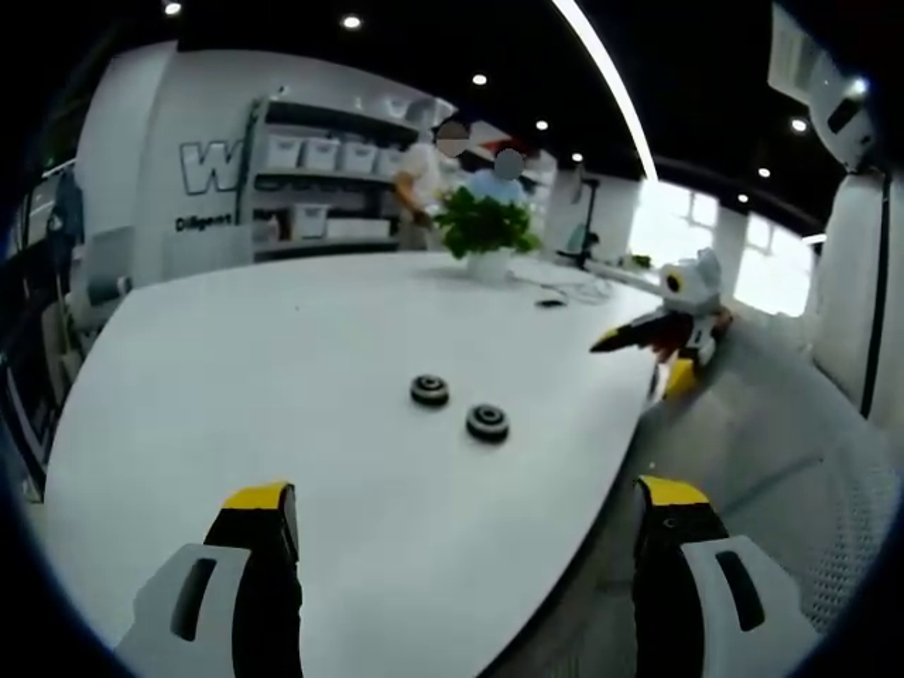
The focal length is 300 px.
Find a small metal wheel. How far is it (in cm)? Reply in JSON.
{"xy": [488, 423], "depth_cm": 28.0}
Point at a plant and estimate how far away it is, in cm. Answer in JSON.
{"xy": [475, 225], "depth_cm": 88.6}
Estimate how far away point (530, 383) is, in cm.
40.1
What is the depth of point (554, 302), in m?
0.812
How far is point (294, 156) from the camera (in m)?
1.559
